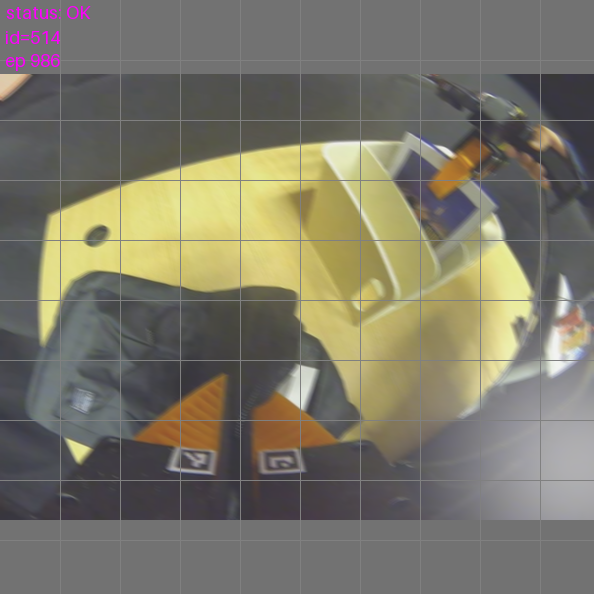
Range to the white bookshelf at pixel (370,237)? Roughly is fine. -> 29 cm
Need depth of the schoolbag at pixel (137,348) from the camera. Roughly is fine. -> 27 cm
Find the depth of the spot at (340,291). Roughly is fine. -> 42 cm
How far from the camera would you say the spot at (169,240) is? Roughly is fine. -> 39 cm
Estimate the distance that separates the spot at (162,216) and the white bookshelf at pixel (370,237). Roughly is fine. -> 38 cm
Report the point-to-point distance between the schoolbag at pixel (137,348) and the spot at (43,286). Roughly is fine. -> 30 cm
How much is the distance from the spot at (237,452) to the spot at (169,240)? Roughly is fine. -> 42 cm
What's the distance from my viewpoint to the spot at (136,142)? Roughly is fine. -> 32 cm
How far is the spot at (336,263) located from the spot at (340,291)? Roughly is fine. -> 5 cm
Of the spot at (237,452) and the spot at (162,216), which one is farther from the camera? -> the spot at (162,216)
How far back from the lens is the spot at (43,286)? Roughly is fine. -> 30 cm
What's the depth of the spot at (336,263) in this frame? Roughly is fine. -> 40 cm
